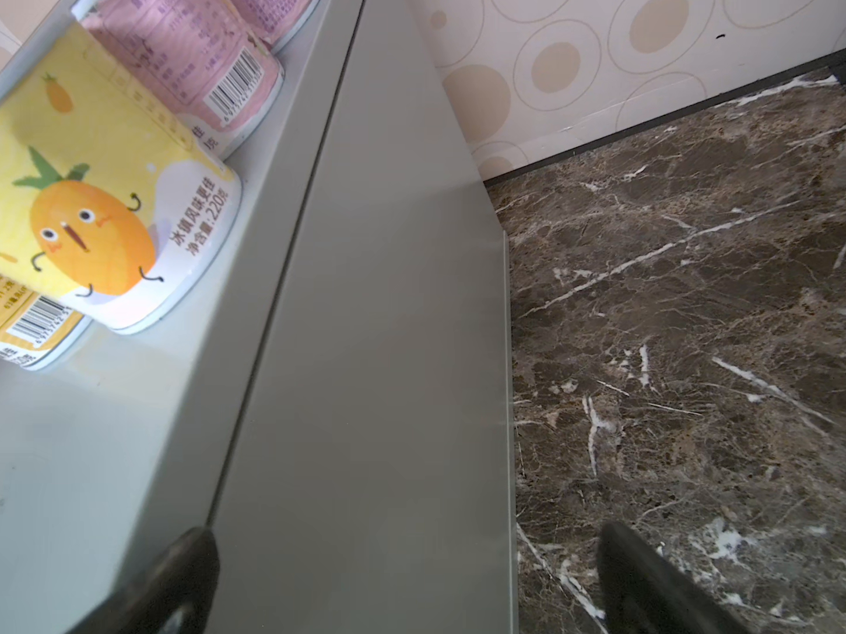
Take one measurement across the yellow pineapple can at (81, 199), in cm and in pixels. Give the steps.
True span ~ 6.7 cm
Edges: (18, 282), (158, 100)
Apparent span = sqrt((158 - 18)**2 + (282 - 100)**2) = 230 px
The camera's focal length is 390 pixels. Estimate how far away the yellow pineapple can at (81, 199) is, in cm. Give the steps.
Depth = focal length * true span / apparent span = 390 * 6.7 / 230 = 11.4 cm
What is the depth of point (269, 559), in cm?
12.4
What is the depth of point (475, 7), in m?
0.45
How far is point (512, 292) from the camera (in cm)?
48.9
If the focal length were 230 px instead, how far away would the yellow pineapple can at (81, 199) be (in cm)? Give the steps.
Depth = focal length * true span / apparent span = 230 * 6.7 / 230 = 6.7 cm
